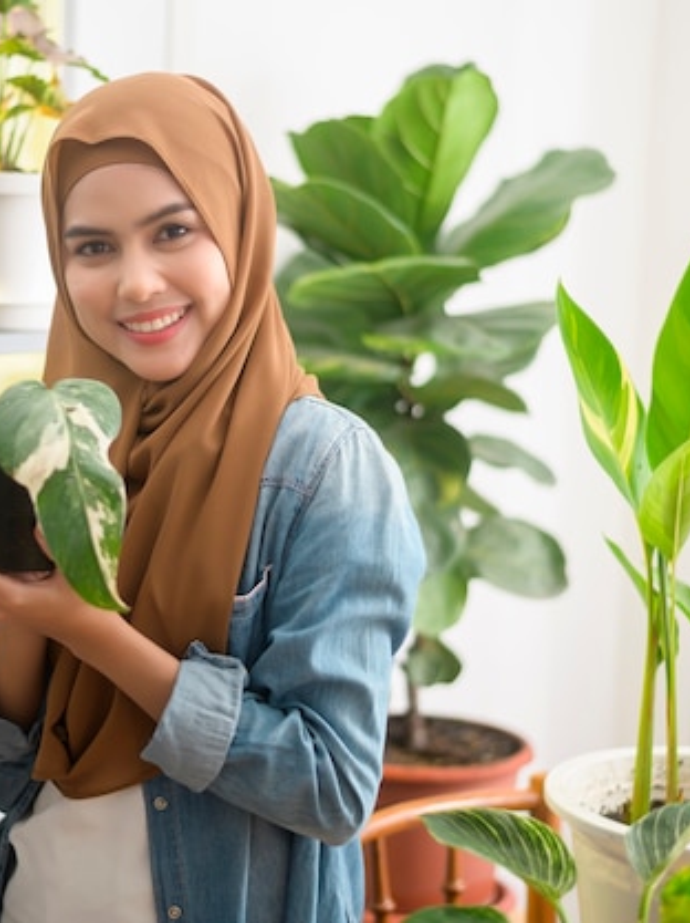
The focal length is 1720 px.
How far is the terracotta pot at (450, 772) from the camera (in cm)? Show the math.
Edge pixels: (405, 714), (405, 914)
Real span ~ 27.9 cm
Apparent span = 914 - 714 = 200 px
Depth = focal length * real span / apparent span = 1720 * 27.9 / 200 = 239.9 cm
